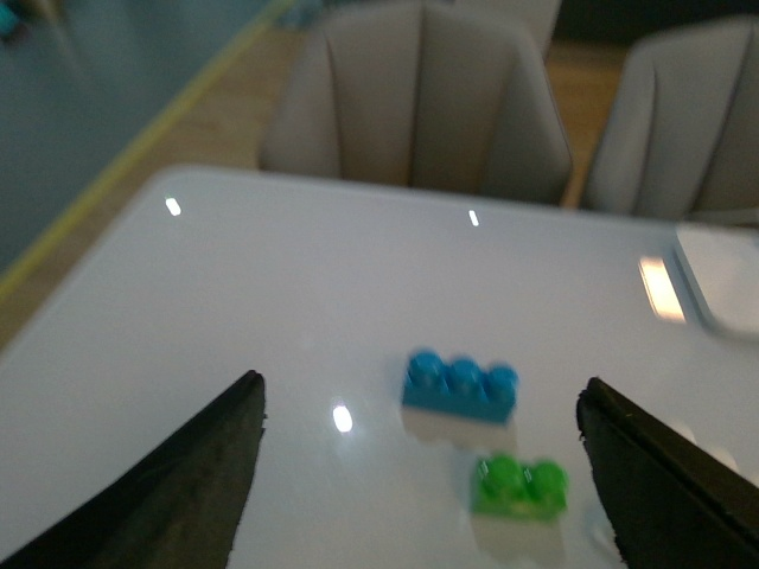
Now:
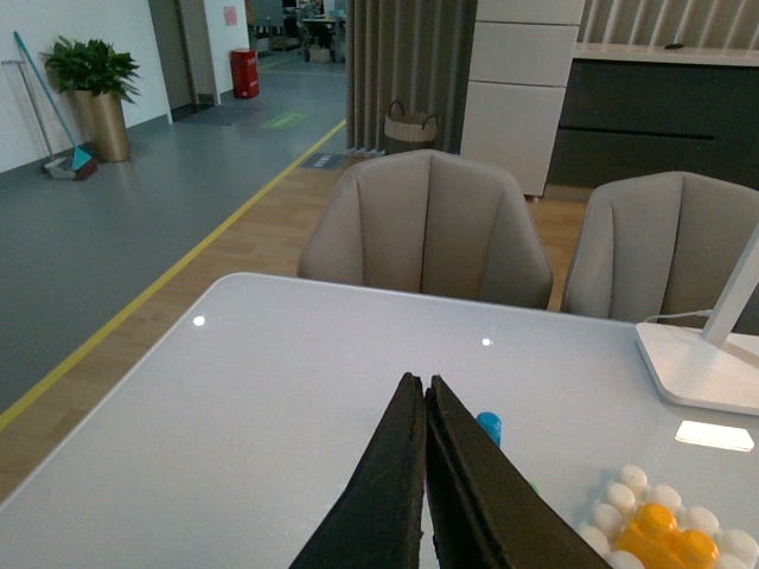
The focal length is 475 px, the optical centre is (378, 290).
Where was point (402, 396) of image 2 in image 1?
on the gripper
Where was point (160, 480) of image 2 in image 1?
[90, 462]
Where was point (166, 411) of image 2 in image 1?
[96, 366]
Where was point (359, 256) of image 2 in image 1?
[334, 143]
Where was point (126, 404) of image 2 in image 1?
[45, 359]
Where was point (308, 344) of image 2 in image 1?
[273, 265]
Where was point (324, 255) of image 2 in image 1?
[289, 144]
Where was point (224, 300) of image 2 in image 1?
[167, 208]
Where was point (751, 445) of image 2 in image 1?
out of view
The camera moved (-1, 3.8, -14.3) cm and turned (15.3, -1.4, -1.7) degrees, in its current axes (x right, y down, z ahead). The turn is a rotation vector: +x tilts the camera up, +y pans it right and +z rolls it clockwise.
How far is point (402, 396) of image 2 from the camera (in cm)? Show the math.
Same point in image 1: it moves with the camera, so can't triangulate
Depth by eye ≈ 8.9 cm
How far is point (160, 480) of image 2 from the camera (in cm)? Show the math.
Same point in image 1: (90, 462)
Lens distortion: small
Without the rotation = (90, 462) rotated by (-15.3, 1.4, 1.7) degrees = (58, 610)
Shift in y = 610 - 480 = 130 px
Pixels from centre = 610 - 290 = 320 px
Depth = (focal length * move down - pixels from centre * move ahead) / shift = (475 * 3.8 - 320 * (-14.3)) / 130 = (1805 - (-4576)) / 130 = 6381 / 130 = 49.1 cm
